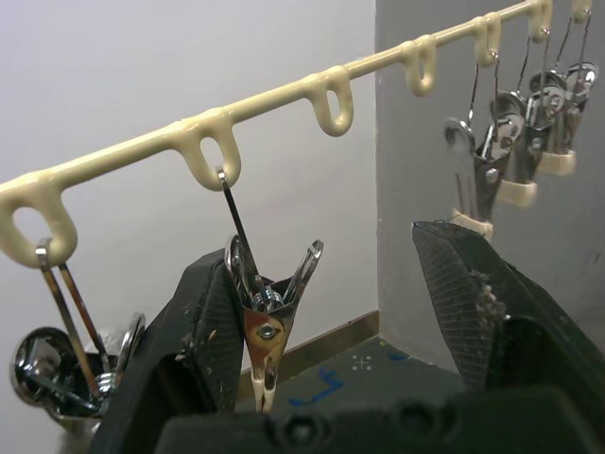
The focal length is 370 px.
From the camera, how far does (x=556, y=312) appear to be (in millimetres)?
64

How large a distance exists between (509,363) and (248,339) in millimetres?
60

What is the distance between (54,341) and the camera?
85 millimetres

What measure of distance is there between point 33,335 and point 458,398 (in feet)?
0.306

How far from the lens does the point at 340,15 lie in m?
0.801

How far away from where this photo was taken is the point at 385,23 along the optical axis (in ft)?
2.640

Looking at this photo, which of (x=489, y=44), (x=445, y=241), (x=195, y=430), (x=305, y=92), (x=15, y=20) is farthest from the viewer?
(x=15, y=20)

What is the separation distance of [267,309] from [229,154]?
47 mm

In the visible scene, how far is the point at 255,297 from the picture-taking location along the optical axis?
8.9 centimetres

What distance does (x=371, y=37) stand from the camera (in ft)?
2.794

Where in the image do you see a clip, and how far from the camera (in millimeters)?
(267,311), 90 millimeters

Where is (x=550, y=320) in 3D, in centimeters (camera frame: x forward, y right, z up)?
(6.3, 4.2, -1.7)

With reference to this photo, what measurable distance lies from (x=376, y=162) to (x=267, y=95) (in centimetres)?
86.6

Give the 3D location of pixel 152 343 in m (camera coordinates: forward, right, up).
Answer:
(0.066, -0.027, -0.022)

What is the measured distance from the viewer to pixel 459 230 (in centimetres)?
8.9

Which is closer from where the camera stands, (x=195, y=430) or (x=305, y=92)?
(x=195, y=430)

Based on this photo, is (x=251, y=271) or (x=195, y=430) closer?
(x=195, y=430)

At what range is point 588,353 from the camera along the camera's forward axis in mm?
61
